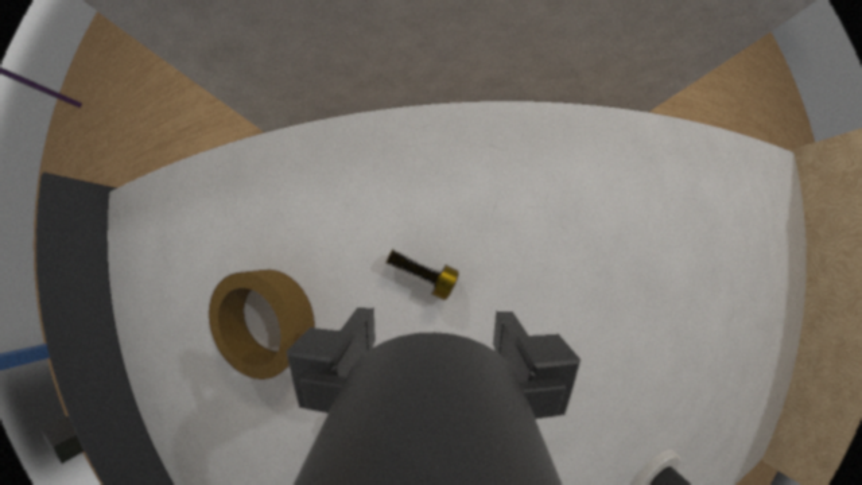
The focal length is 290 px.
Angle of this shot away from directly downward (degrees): 2 deg
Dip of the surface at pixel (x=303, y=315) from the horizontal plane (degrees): 90 deg
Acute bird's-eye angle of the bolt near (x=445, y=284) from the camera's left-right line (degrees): 25 deg
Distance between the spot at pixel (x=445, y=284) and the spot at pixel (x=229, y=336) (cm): 22.5 centimetres
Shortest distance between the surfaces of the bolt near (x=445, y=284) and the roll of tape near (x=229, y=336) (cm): 9.1 centimetres
